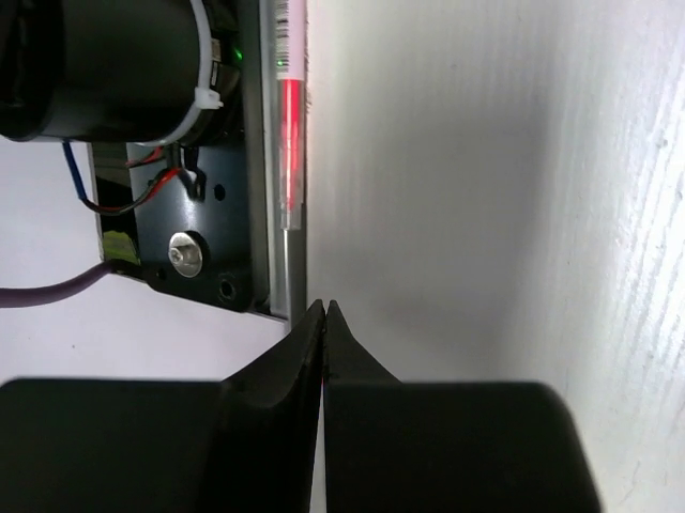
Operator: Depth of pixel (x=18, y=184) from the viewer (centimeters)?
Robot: 25.1 cm
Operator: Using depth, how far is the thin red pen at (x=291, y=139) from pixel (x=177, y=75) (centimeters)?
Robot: 4.1 cm
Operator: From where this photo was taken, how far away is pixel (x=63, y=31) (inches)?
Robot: 4.0 in
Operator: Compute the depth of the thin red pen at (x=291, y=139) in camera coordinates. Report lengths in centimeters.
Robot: 14.8 cm
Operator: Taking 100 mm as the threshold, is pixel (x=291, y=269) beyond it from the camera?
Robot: Yes
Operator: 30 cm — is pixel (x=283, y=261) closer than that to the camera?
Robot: Yes
